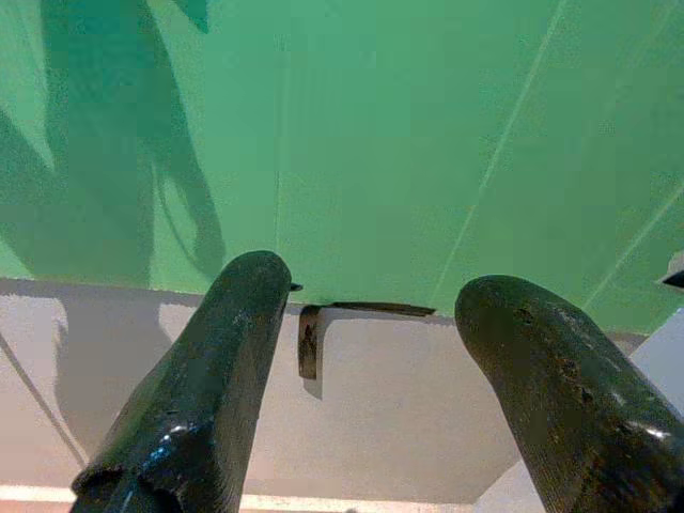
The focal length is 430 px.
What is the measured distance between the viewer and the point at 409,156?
0.819 ft

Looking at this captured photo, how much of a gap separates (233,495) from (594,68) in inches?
9.61

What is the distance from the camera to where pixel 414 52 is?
21.2 centimetres

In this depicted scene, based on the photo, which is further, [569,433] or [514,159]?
[514,159]

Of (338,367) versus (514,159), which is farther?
(338,367)

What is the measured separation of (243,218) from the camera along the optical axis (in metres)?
0.280

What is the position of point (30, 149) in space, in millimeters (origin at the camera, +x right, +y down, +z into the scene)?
(-180, -59, 249)

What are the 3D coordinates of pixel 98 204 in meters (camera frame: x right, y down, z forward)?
(-0.155, -0.030, 0.274)

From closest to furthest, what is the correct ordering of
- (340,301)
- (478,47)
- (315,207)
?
(478,47), (315,207), (340,301)

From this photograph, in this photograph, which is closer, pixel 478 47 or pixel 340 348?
pixel 478 47

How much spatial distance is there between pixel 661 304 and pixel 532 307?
1.086 feet

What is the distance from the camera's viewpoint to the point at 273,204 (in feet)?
0.893

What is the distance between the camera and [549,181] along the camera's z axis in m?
0.259

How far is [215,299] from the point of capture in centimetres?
7.6

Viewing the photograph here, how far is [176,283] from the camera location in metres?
0.322

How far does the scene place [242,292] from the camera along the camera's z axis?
79mm

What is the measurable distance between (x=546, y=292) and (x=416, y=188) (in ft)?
0.619

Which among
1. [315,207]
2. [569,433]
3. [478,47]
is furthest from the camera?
[315,207]

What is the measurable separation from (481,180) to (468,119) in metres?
0.041

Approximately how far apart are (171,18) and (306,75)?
0.067 metres

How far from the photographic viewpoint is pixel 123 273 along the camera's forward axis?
0.315 metres

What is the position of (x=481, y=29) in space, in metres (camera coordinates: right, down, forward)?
(0.066, -0.105, 0.205)

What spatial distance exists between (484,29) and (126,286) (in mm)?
292
